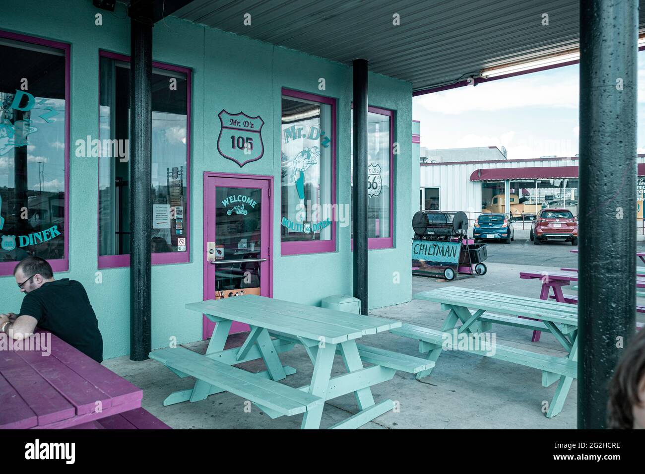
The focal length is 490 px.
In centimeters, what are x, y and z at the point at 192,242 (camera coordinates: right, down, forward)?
(-164, 8, 616)

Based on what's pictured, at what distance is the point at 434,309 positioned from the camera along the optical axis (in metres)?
8.37

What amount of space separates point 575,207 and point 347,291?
2808cm

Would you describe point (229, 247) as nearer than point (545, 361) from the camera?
No

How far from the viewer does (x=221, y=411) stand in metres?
4.09

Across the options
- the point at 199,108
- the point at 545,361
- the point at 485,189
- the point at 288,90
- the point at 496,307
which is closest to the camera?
the point at 545,361

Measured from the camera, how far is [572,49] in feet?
23.9

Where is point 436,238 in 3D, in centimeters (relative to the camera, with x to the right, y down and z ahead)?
(294, 5, 1250)

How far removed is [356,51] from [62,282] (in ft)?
17.7

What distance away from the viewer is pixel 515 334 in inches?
273

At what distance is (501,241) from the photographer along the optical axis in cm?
2259

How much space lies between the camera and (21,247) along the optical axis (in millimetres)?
4934

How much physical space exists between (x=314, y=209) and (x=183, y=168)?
228 centimetres

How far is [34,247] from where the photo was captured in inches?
198

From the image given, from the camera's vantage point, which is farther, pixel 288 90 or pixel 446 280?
pixel 446 280

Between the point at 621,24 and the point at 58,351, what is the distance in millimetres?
3604

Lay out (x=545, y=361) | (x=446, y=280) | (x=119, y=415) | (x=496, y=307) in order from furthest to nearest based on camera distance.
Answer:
(x=446, y=280) > (x=496, y=307) > (x=545, y=361) > (x=119, y=415)

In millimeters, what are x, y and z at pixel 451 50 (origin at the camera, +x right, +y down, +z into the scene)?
(1942, -2796, 7312)

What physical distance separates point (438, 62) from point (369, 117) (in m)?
1.44

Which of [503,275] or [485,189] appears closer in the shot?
[503,275]

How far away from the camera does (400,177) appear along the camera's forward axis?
29.0 ft

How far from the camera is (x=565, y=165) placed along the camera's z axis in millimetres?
30125

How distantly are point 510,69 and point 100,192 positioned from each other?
6.69 meters
